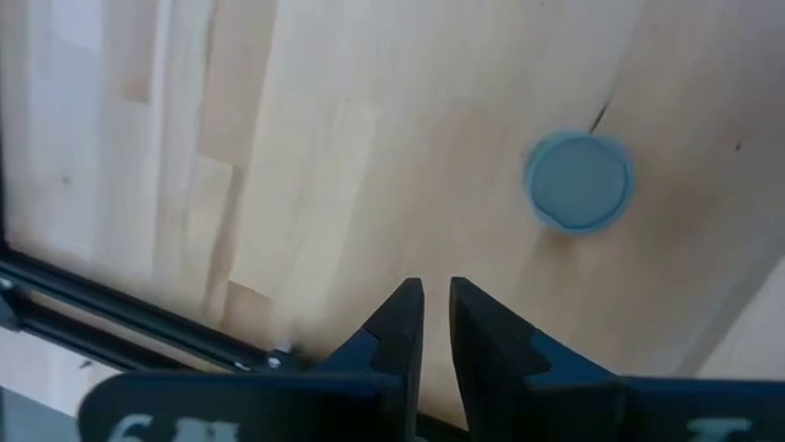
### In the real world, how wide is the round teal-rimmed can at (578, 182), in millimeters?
About 66 millimeters, judging by the image.

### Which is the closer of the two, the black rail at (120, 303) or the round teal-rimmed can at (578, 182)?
Going with the round teal-rimmed can.

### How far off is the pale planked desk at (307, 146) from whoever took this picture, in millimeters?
Somewhere near 313 millimeters.

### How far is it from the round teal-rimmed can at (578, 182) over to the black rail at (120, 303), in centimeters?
About 42 centimeters.

